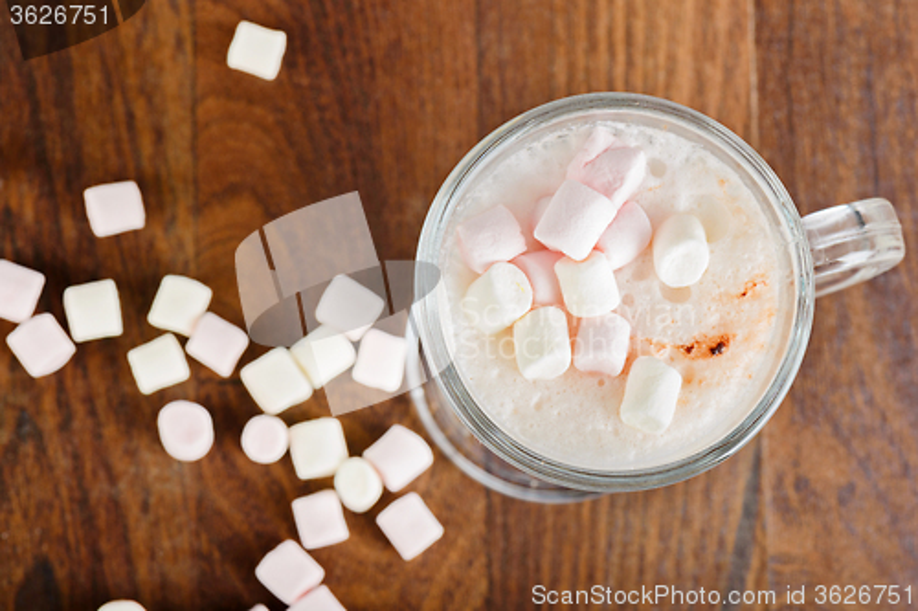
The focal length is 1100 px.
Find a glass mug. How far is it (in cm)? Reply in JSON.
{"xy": [805, 259], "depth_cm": 24.1}
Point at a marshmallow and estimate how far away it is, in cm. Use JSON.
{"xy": [575, 219], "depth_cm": 22.5}
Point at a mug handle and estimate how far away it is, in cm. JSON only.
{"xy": [852, 243], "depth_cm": 24.6}
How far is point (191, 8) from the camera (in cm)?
27.4
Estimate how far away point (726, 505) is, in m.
0.275
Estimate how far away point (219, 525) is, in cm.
26.9
